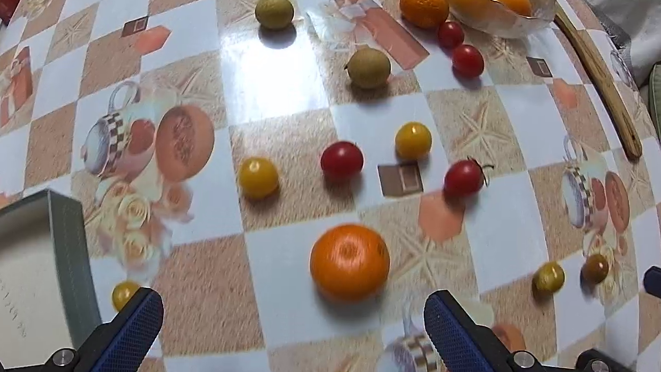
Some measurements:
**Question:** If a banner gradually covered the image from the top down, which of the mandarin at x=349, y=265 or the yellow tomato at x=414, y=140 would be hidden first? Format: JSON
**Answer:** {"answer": "the yellow tomato"}

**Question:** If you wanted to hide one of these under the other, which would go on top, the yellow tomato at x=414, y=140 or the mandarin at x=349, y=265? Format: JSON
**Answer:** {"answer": "the mandarin"}

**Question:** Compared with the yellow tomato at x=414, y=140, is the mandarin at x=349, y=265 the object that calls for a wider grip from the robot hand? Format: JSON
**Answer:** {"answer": "yes"}

